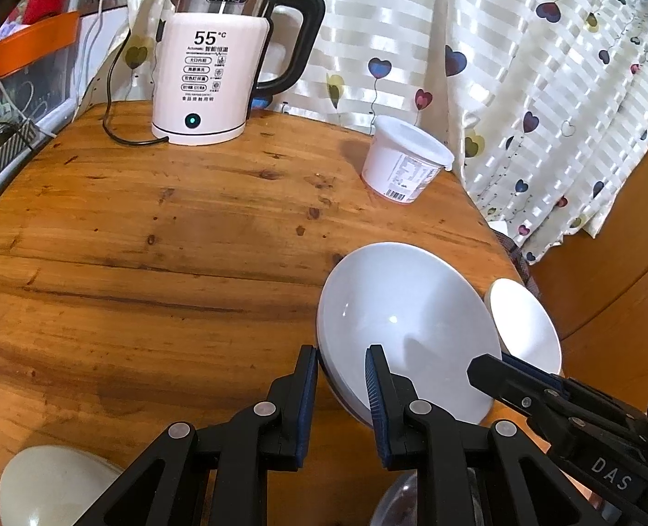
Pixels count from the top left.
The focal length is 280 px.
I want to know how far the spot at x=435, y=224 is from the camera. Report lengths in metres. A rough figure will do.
0.38 metres.
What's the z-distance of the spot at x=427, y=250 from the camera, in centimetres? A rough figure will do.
33 centimetres.
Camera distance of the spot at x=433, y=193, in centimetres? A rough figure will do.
44 centimetres.
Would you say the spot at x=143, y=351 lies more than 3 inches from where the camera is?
Yes.
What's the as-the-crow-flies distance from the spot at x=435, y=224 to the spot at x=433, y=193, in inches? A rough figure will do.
4 inches.
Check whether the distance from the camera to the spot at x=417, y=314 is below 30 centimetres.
Yes.
